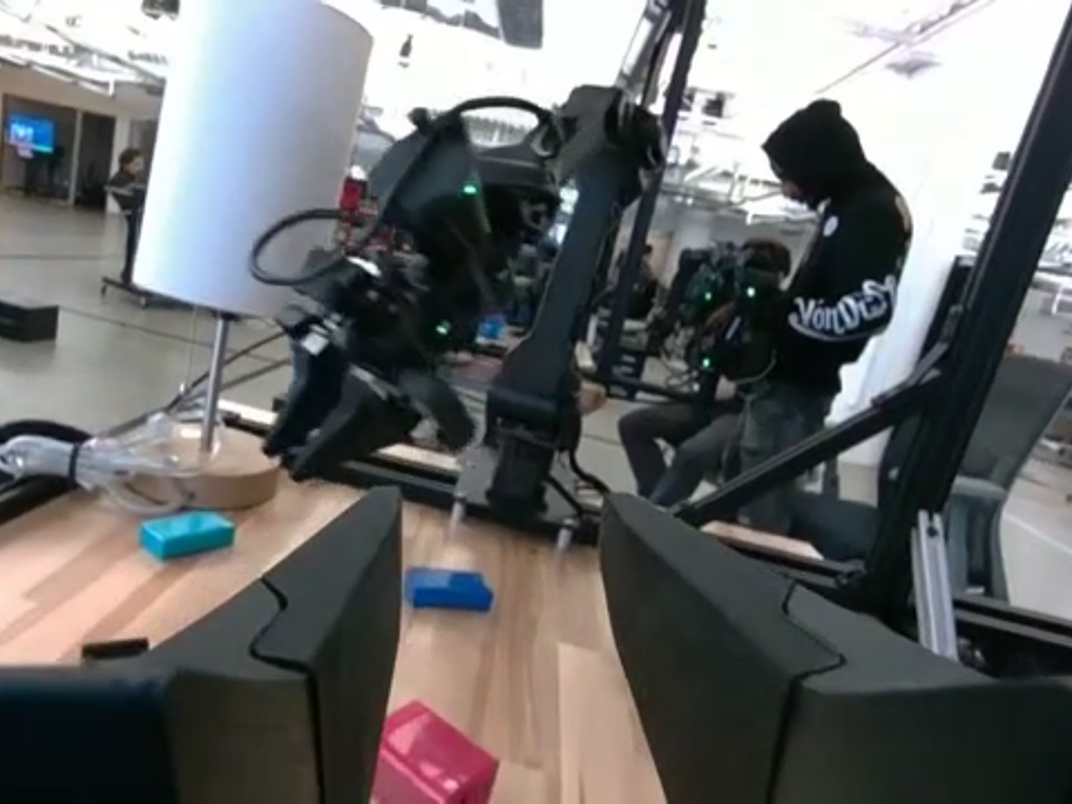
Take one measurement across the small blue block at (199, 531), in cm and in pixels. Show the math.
Physical span: about 6.5 cm
Opposite edges: (141, 544), (231, 524)
Span in the image = sqrt((231 - 141)^2 + (544 - 524)^2) = 92 px
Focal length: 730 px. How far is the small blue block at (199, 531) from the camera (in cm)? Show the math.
Distance = focal length * physical span / span in the image = 730 * 6.5 / 92 = 51.6 cm
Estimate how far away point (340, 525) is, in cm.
9.1
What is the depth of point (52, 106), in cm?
496.8
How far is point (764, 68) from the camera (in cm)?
420.3
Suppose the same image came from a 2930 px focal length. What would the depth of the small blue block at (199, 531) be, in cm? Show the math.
Distance = focal length * physical span / span in the image = 2930 * 6.5 / 92 = 207.0 cm
